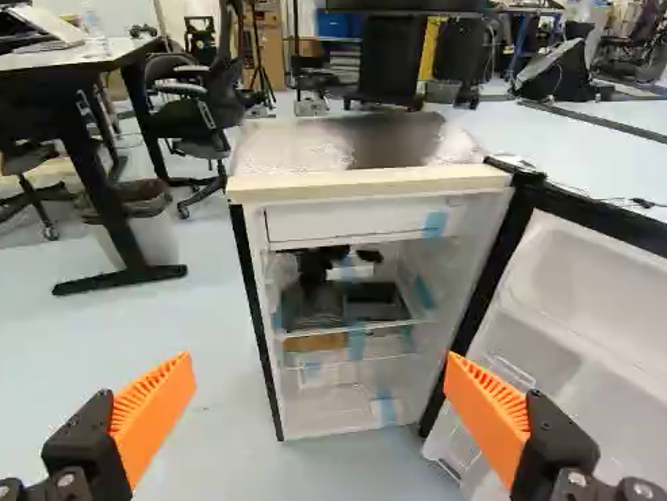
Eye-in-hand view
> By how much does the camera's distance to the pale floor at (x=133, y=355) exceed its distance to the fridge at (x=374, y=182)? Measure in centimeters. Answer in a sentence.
The front-to-back separation from the fridge at (x=374, y=182) back to the pale floor at (x=133, y=355) is 65.3 centimeters.
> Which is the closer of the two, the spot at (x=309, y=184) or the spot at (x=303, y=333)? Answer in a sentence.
Comparing the spot at (x=309, y=184) and the spot at (x=303, y=333), the smaller distance from the camera belongs to the spot at (x=309, y=184).
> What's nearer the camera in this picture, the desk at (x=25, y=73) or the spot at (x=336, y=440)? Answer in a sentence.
Measured from the camera, the closer of the desk at (x=25, y=73) and the spot at (x=336, y=440) is the desk at (x=25, y=73).
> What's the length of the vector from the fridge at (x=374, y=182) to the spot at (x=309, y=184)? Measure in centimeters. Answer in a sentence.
The straight-line distance between the fridge at (x=374, y=182) and the spot at (x=309, y=184) is 9.4 centimeters.
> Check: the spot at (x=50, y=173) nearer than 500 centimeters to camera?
Yes.
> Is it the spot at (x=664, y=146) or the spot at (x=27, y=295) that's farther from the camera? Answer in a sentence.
Comparing the spot at (x=27, y=295) and the spot at (x=664, y=146), the more distant object is the spot at (x=664, y=146).
